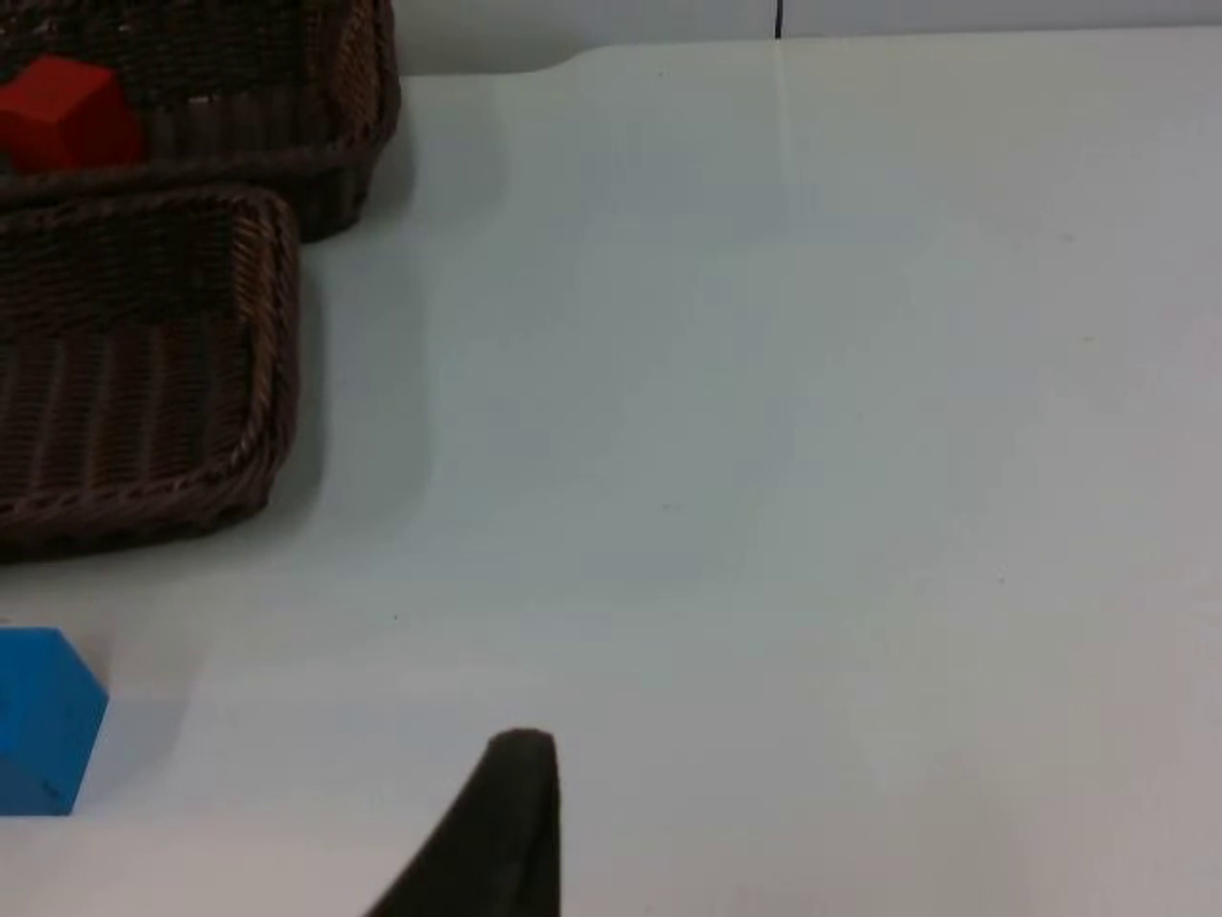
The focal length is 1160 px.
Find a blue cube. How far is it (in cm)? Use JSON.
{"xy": [52, 702], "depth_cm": 40.4}
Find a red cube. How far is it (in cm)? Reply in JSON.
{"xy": [65, 113], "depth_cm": 58.2}
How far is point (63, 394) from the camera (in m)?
0.535
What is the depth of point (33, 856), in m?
0.407
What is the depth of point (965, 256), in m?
0.586
